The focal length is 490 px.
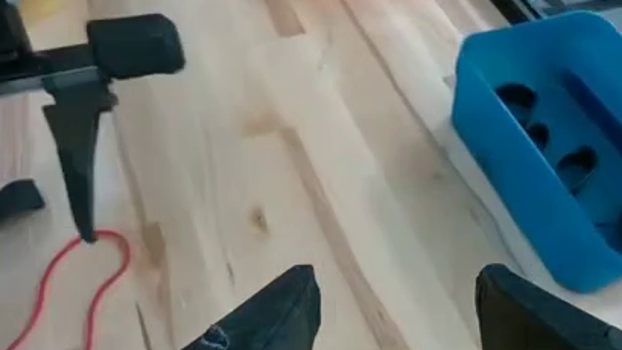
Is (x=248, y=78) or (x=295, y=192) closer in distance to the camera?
(x=295, y=192)

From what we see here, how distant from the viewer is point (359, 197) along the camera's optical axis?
1.104 ft

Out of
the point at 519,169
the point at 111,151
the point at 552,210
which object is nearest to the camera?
the point at 552,210

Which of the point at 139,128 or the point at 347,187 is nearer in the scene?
the point at 347,187

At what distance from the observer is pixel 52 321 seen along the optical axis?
11.27 inches

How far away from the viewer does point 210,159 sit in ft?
1.16

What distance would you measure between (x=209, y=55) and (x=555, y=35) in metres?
0.27

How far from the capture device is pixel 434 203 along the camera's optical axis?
0.34 m

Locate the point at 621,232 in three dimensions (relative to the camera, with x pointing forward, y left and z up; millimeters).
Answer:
(316, -211, -38)

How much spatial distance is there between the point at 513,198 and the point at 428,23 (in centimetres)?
20.0

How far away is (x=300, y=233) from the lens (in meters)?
0.32

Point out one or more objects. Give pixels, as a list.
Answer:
- blue basket (604,224)

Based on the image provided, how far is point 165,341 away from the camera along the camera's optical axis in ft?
0.92

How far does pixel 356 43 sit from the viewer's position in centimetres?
42.8

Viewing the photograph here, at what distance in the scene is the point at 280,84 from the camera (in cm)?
39.8

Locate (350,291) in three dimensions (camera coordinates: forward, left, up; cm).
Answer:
(29.7, -2.4, -7.1)

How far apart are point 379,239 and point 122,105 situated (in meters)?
0.21

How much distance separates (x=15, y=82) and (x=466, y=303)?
0.860ft
